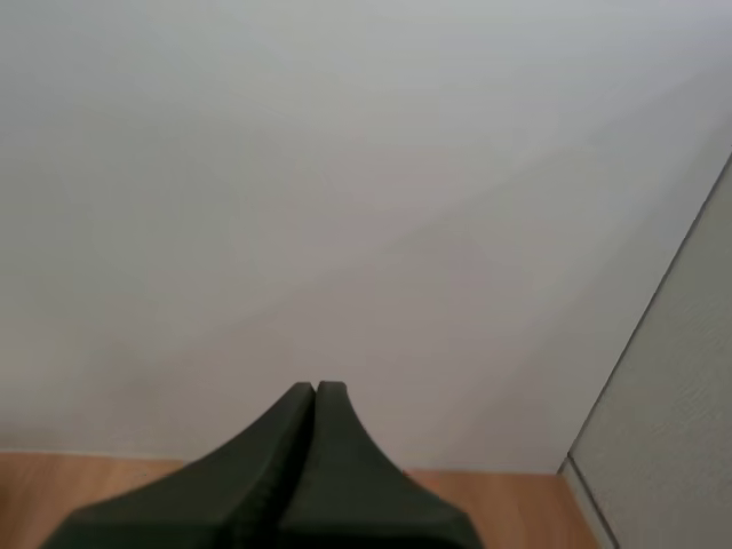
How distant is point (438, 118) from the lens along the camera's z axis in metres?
0.412

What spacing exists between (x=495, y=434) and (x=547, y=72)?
48.7cm

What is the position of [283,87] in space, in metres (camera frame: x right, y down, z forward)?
(-0.075, -0.168, 0.387)

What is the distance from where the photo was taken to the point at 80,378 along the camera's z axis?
1.788 ft

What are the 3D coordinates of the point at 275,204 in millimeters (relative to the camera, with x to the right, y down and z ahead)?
(-94, -75, 442)

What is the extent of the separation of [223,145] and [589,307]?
0.456 m

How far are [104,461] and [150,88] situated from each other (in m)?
0.521

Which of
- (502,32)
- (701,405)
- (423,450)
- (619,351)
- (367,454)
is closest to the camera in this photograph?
(367,454)

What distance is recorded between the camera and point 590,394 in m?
0.626

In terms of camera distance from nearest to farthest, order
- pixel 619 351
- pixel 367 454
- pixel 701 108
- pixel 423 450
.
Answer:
1. pixel 367 454
2. pixel 701 108
3. pixel 619 351
4. pixel 423 450

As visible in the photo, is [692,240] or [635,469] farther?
[635,469]

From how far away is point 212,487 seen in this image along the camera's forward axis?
5.9 cm

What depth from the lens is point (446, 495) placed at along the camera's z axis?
648mm

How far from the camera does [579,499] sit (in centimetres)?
66.4

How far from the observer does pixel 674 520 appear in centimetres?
50.1

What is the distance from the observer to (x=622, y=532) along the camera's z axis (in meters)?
0.576

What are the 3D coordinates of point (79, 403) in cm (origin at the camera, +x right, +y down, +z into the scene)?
(-37.4, 16.1, 56.7)

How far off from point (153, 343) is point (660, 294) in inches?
24.15

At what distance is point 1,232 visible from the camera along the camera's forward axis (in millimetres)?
437

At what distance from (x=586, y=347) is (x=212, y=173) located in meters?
0.499

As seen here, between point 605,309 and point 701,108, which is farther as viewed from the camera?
point 605,309

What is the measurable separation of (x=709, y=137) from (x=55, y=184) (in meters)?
0.647
